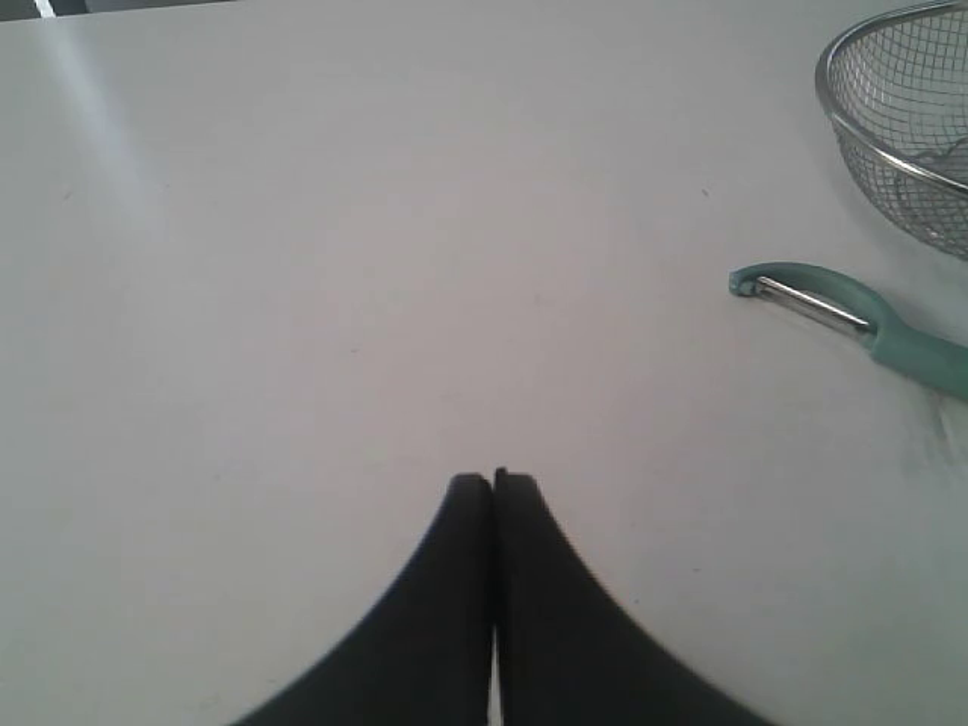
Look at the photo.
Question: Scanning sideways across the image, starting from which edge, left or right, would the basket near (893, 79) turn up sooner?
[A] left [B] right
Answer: [B]

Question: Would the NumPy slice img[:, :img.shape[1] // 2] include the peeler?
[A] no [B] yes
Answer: [A]

